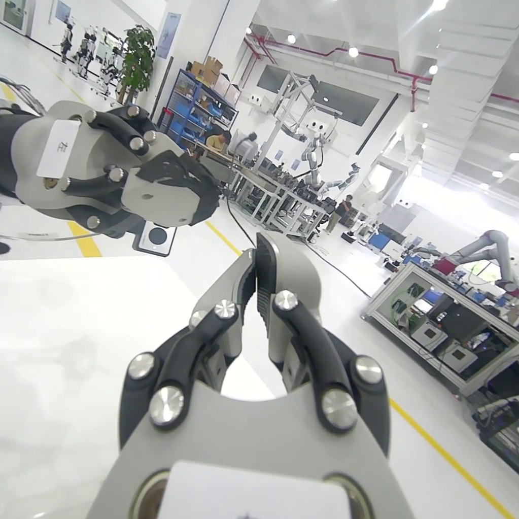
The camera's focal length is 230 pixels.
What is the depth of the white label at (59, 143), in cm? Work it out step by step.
True span ≈ 3.7 cm
Endpoints: (48, 177), (67, 120)
Span in pixels = sqrt((67 - 48)^2 + (177 - 120)^2) = 60 px
Depth = focal length * true span / span in pixels = 230 * 3.7 / 60 = 14.2 cm
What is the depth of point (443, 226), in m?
5.513
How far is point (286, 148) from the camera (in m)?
4.663
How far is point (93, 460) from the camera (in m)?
0.255
